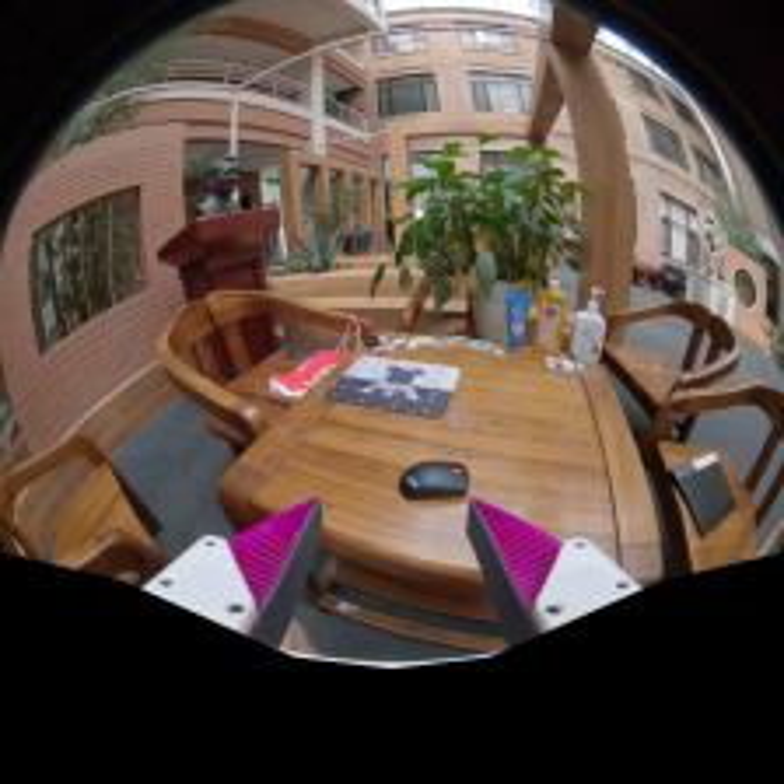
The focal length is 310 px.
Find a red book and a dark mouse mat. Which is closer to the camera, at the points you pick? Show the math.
Red book: at (306, 372), depth ≈ 104.9 cm
Dark mouse mat: at (393, 393), depth ≈ 62.2 cm
Comparison: 62.2 < 104.9
Answer: dark mouse mat
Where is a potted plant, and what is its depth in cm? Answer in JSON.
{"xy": [484, 229], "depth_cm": 99.6}
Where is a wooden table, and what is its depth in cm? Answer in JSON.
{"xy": [526, 439], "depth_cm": 48.0}
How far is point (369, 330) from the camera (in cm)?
108.3
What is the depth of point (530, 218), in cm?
86.1
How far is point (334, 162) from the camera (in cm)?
505.3
